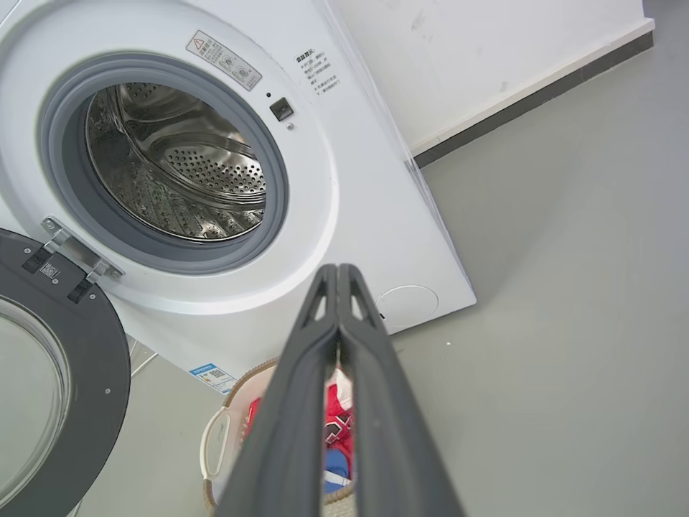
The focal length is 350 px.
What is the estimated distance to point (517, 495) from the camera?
45.0 centimetres

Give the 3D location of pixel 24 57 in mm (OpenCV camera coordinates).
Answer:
(-366, -230, 374)

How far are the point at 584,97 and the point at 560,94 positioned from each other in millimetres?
73

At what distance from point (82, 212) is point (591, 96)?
1145 mm

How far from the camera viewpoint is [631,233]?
605 millimetres

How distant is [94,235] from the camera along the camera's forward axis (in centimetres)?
54.1

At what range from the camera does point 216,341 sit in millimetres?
685

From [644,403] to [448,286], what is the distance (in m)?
0.291

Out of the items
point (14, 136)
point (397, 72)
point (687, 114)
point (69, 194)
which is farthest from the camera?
point (397, 72)

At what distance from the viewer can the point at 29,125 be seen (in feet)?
1.401

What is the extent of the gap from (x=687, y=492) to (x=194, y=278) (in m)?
0.701

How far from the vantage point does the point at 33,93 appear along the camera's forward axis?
0.402 metres

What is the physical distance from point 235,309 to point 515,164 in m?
0.742

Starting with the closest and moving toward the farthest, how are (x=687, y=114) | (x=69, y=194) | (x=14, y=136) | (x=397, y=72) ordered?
(x=14, y=136)
(x=69, y=194)
(x=687, y=114)
(x=397, y=72)

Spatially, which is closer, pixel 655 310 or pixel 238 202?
pixel 655 310

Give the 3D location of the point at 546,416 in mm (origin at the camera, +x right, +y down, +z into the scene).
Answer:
(276, 217, 491)

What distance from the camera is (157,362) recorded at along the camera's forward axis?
46.02 inches

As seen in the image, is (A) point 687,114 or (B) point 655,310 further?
(A) point 687,114

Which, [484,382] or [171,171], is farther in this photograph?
[171,171]

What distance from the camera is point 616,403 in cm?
45.8

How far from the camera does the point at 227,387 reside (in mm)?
799

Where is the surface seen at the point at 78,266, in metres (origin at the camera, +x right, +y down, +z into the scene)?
(-0.420, 0.012, 0.537)

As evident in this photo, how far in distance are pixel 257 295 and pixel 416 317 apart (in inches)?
11.43
